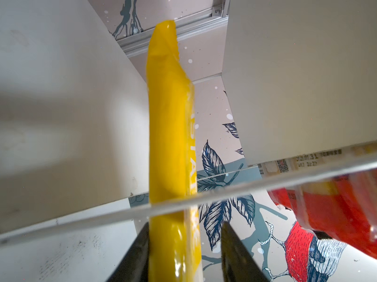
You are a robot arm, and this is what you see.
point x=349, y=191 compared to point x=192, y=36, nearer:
point x=349, y=191
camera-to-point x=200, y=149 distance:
0.514 m
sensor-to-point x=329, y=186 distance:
0.128 m
